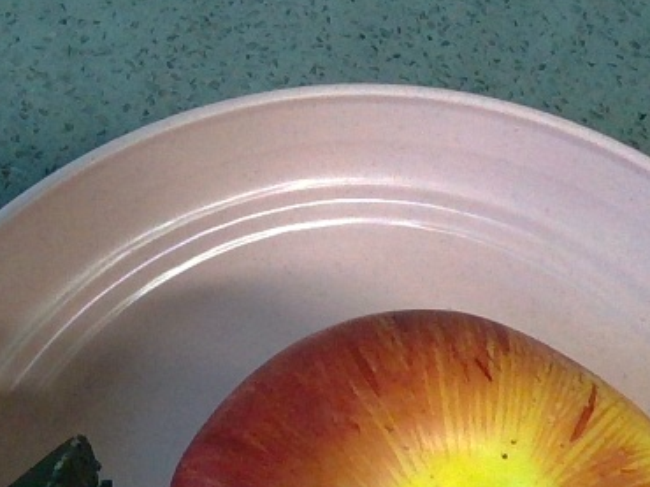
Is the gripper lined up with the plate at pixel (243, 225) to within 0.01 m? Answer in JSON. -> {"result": false}
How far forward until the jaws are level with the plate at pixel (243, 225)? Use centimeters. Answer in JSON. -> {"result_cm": 6}
